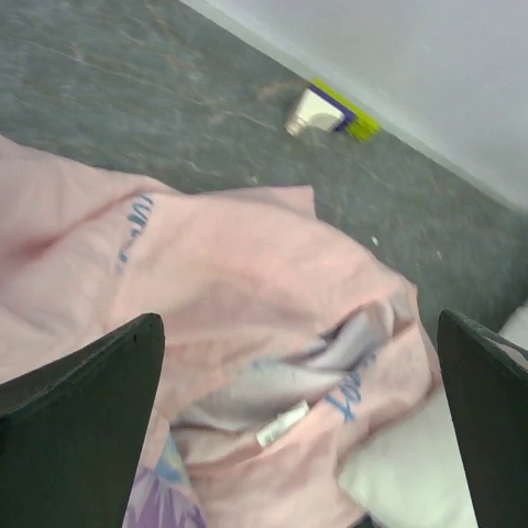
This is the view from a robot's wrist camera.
Question: Relative to the gripper, is the pink fabric at [52, 246] on the left? Answer yes or no.
Answer: Yes

Question: What is the depth gap between the gripper fingertips and the pink fabric at [52, 246], along the approach direction only, in cm?
Answer: About 15.1 cm

